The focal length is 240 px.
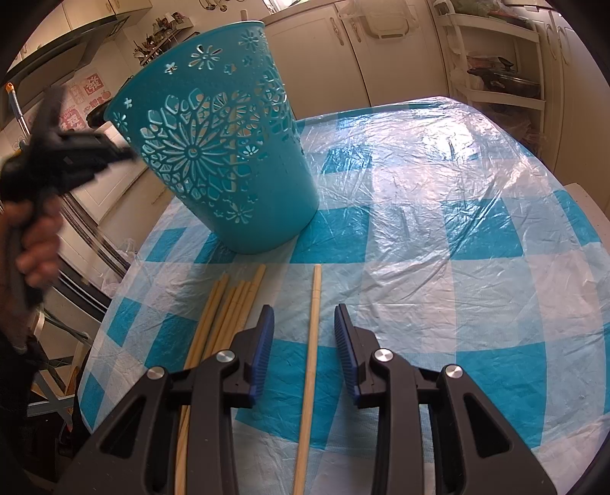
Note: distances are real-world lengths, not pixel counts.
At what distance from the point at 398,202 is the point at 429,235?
4.2 cm

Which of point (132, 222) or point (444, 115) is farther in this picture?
point (132, 222)

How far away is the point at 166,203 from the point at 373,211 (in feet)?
4.364

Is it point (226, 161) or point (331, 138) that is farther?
point (331, 138)

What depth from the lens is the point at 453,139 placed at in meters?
0.192

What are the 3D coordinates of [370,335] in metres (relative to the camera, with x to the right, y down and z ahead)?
(0.028, 0.035, 0.095)

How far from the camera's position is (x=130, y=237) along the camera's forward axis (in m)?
0.939

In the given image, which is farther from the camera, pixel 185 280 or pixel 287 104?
pixel 185 280

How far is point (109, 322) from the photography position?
0.692 ft

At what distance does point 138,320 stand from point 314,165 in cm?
25.6

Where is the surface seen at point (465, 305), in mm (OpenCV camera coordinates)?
(86, 27, 102)

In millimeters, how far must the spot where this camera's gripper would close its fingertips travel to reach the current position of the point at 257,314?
39

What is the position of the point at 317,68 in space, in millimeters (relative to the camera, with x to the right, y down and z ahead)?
(56, -801, 769)

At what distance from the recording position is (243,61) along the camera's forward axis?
0.091 metres

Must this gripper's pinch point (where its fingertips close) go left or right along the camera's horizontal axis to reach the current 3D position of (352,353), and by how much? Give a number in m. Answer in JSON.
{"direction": "right", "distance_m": 0.017}

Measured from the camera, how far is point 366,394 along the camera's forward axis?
2.57 inches

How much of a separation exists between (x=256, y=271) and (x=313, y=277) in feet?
0.154

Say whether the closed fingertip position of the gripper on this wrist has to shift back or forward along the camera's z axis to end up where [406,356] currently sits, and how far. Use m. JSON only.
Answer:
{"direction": "back", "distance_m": 0.029}

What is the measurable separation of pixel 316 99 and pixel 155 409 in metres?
1.143

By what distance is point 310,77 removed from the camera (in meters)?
0.809

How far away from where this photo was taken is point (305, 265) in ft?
0.537

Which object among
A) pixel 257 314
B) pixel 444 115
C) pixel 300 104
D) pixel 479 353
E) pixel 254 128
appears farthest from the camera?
pixel 300 104

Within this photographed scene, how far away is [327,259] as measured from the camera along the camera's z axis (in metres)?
0.160

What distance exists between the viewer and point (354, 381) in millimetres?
72

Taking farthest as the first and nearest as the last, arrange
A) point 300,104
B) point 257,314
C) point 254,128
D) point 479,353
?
point 300,104, point 257,314, point 254,128, point 479,353

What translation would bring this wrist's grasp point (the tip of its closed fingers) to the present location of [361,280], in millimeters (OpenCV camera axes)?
(33, -21, 10)

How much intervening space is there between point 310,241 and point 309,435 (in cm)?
13.2
